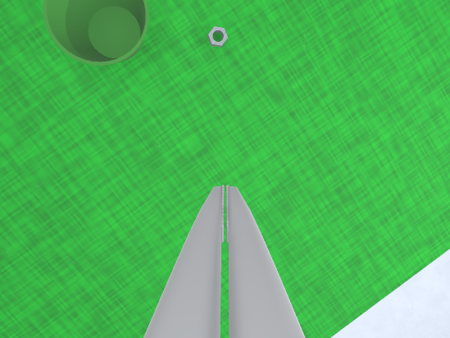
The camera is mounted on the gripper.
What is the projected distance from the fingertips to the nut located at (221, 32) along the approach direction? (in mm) 273 mm
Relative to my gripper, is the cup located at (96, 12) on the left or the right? left
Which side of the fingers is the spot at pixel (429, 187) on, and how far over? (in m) right 0.266 m
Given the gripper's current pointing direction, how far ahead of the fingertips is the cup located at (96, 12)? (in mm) 266 mm
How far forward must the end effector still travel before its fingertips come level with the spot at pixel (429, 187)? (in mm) 242 mm
